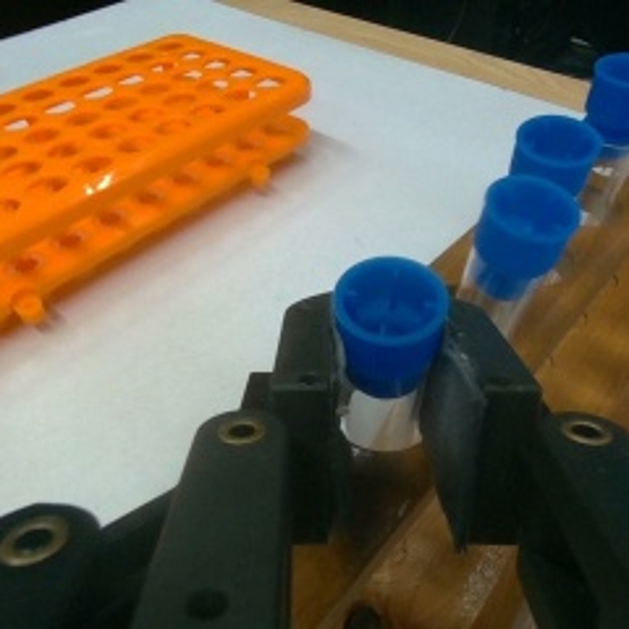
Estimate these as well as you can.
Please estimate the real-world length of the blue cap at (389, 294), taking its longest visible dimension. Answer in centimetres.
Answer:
2.1 cm
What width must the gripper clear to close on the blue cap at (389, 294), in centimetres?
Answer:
1.5 cm
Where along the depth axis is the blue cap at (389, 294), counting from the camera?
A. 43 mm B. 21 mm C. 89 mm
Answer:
C
